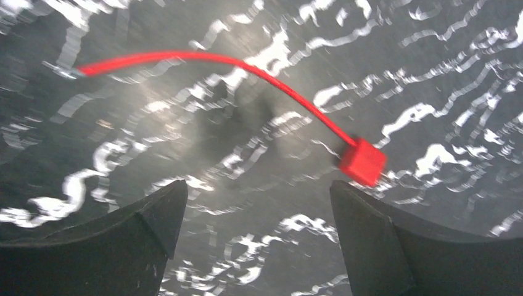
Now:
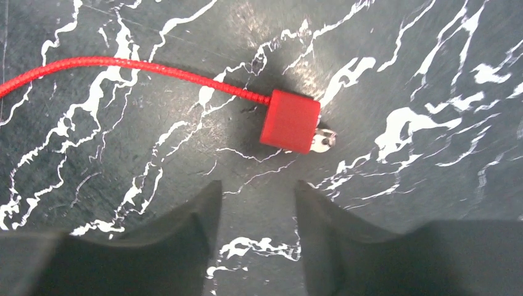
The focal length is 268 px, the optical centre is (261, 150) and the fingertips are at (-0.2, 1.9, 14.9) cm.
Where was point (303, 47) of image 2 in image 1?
[396, 86]
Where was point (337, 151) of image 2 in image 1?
[391, 163]
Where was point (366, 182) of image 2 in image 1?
[403, 191]
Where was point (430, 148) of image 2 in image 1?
[449, 177]
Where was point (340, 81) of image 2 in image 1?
[410, 116]
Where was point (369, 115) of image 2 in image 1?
[419, 143]
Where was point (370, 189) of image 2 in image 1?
[404, 196]
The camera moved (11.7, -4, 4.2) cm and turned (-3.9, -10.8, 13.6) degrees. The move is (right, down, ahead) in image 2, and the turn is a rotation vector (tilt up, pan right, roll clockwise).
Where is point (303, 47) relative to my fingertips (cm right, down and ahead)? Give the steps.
Same point in image 1: (396, 86)
Lens distortion: small
Corrected for the turn = (396, 86) rotated by (3.9, 10.8, -13.6) degrees = (446, 16)
Shift in x = 446 - 303 = 143 px
Pixels from centre = 446 - 261 = 185 px
Depth = (focal length * move right - pixels from centre * move ahead) / shift = (268 * 11.7 - 185 * 4.2) / 143 = (3135.6 - 777) / 143 = 2358.6 / 143 = 16.5 cm
Right of the camera = (x - centre x) * depth / focal length = (303 - 261) * 16.5 / 268 = 2.6 cm
Down from the camera = (y - centre y) * depth / focal length = (47 - 150) * 16.5 / 268 = -6.3 cm
From the fingertips = (right, down, depth) - fingertips = (2.6, -6.3, 16.5) - (-0.2, 1.9, 14.9) = (2.8, -8.2, 1.6) cm
Between the fingers? no
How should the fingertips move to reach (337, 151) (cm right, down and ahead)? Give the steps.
Same point in image 1: (391, 163)
Lens distortion: small
Corrected for the turn = (391, 163) rotated by (3.9, 10.8, -13.6) degrees = (458, 104)
Shift in x = 458 - 337 = 121 px
Pixels from centre = 458 - 261 = 197 px
Depth = (focal length * move right - pixels from centre * move ahead) / shift = (268 * 11.7 - 197 * 4.2) / 121 = (3135.6 - 827.4) / 121 = 2308.2 / 121 = 19.1 cm
Right of the camera = (x - centre x) * depth / focal length = (337 - 261) * 19.1 / 268 = 5.4 cm
Down from the camera = (y - centre y) * depth / focal length = (151 - 150) * 19.1 / 268 = 0.1 cm
From the fingertips = (right, down, depth) - fingertips = (5.4, 0.1, 19.1) - (-0.2, 1.9, 14.9) = (5.6, -1.8, 4.2) cm
Between the fingers? no
